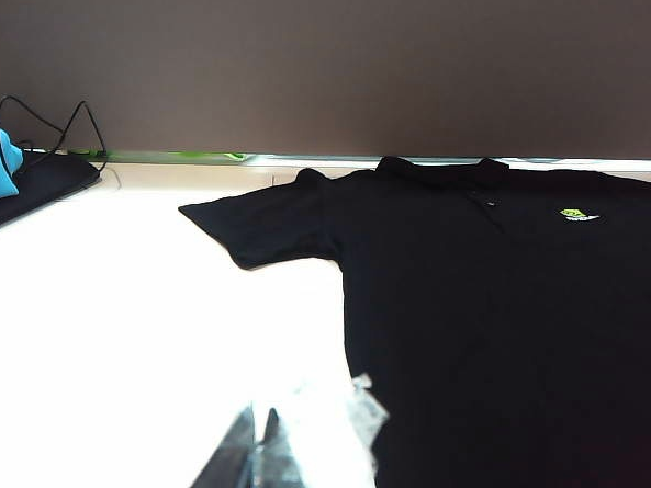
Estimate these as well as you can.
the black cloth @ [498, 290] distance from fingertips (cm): 39.9
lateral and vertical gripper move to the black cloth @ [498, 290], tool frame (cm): right by 17.7, down by 18.9
